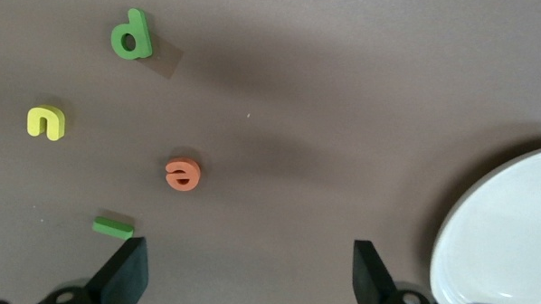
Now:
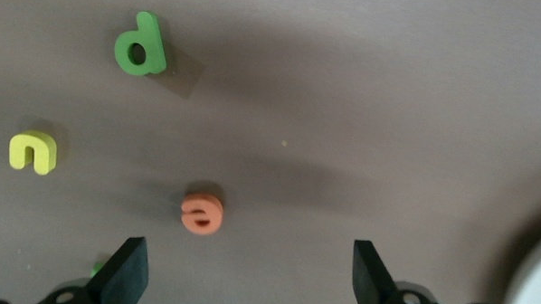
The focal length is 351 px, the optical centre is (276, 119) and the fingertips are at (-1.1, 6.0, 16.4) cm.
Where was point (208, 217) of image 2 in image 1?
[188, 177]
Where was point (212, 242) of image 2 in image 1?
[190, 197]
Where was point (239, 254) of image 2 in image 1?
[214, 209]
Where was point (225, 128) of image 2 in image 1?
[201, 103]
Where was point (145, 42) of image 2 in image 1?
[135, 32]
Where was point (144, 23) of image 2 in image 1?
[134, 17]
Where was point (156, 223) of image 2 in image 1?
[146, 181]
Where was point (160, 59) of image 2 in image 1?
[147, 46]
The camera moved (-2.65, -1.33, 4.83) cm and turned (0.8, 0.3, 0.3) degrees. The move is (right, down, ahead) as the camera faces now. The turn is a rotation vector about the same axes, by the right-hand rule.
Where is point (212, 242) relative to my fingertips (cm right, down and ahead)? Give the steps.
Same point in image 1: (190, 197)
Lens distortion: small
Without the rotation = (190, 197) rotated by (-0.8, -0.3, -0.3) degrees = (188, 203)
Parallax in y = 203 - 242 = -39 px
Pixels from centre = 203 - 119 = 84 px
Depth = (focal length * move down - pixels from centre * move ahead) / parallax = (351 * (-1.33) - 84 * 4.83) / (-39) = (-466.83 - 405.72) / (-39) = -872.55 / (-39) = 22.4 cm
Right of the camera = (x - centre x) * depth / focal length = (212 - 276) * 22.4 / 351 = -4.1 cm
Down from the camera = (y - centre y) * depth / focal length = (242 - 119) * 22.4 / 351 = 7.8 cm
From the fingertips = (right, down, depth) - fingertips = (-4.1, 7.8, 22.4) - (-1.1, 6.0, 16.4) = (-3.0, 1.8, 6.0) cm
Between the fingers? no
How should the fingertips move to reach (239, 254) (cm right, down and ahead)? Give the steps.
Same point in image 1: (214, 209)
Lens distortion: small
Without the rotation = (214, 209) rotated by (-0.8, -0.3, -0.3) degrees = (212, 215)
Parallax in y = 215 - 254 = -39 px
Pixels from centre = 215 - 119 = 96 px
Depth = (focal length * move down - pixels from centre * move ahead) / parallax = (351 * (-1.33) - 96 * 4.83) / (-39) = (-466.83 - 463.68) / (-39) = -930.51 / (-39) = 23.9 cm
Right of the camera = (x - centre x) * depth / focal length = (239 - 276) * 23.9 / 351 = -2.5 cm
Down from the camera = (y - centre y) * depth / focal length = (254 - 119) * 23.9 / 351 = 9.2 cm
From the fingertips = (right, down, depth) - fingertips = (-2.5, 9.2, 23.9) - (-1.1, 6.0, 16.4) = (-1.4, 3.2, 7.5) cm
Between the fingers? no
